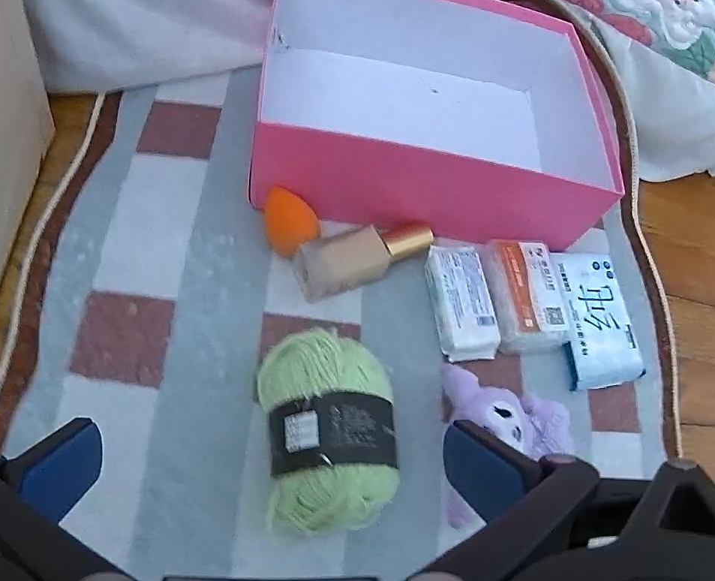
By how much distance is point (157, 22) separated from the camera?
44.6cm

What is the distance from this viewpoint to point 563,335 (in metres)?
0.424

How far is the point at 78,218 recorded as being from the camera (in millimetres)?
407

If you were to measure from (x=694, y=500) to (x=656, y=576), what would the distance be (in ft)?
0.089

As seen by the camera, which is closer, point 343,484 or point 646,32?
point 343,484

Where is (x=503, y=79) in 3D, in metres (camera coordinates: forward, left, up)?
(0.557, -0.162, 0.222)

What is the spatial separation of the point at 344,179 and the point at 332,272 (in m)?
0.068

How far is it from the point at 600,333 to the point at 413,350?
0.170 metres

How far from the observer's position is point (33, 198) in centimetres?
40.9

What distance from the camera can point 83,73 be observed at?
0.449m

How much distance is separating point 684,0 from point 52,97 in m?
0.615

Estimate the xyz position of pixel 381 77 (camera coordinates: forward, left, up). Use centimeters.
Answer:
(53.6, -2.9, 21.2)

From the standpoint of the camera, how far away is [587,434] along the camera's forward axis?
1.375ft

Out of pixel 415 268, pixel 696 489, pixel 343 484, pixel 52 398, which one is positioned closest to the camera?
pixel 696 489

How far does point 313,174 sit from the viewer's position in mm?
397

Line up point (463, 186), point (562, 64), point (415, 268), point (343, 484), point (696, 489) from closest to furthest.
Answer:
point (696, 489) < point (343, 484) < point (463, 186) < point (415, 268) < point (562, 64)

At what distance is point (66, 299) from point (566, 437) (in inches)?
15.00

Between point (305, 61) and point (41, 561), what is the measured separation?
53.8 cm

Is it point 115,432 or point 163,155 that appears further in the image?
point 163,155

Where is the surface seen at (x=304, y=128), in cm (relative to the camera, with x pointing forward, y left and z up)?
(35.4, 3.2, 10.5)

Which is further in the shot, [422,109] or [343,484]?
[422,109]

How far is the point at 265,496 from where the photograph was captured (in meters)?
0.344

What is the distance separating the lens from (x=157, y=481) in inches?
13.03
